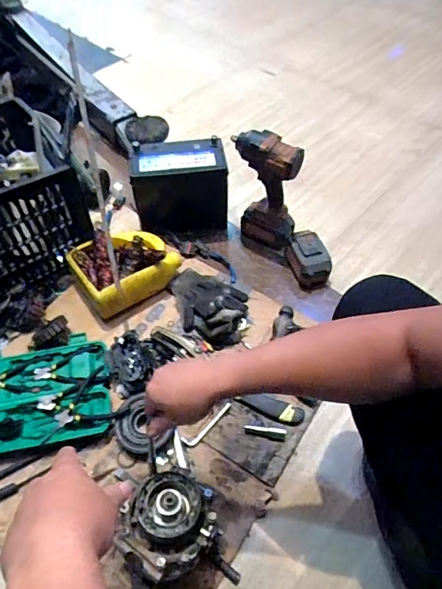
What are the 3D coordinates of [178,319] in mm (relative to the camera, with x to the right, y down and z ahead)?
(-97, 56, 970)

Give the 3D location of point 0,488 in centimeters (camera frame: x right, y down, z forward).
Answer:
(-39.6, 34.9, 76.2)

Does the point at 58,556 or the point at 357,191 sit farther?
the point at 357,191

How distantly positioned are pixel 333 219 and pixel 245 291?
0.468 m

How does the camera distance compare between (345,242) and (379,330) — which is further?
(345,242)

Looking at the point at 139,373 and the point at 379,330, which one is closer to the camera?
the point at 379,330

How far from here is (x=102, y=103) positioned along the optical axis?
1313 millimetres

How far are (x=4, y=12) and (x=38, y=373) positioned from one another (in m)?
1.302

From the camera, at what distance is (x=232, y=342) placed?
94.4 cm

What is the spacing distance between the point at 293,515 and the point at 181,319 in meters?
0.456

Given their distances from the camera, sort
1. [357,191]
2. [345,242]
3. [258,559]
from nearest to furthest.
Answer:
[258,559]
[345,242]
[357,191]

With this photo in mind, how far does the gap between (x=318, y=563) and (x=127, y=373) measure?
47.0 centimetres

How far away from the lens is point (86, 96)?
131.3 cm

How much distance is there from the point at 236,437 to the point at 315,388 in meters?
0.385

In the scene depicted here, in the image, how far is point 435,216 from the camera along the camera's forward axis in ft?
4.388

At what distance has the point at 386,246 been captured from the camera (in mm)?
1220

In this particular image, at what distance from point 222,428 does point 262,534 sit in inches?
7.57

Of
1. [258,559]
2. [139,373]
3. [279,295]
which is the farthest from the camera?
[279,295]

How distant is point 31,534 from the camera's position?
280mm

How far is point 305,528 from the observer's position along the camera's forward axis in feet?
2.401

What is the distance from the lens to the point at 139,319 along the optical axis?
97.9 cm

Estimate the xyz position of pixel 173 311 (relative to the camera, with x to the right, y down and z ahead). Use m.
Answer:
(-0.110, 0.039, 0.982)

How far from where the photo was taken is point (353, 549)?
712mm
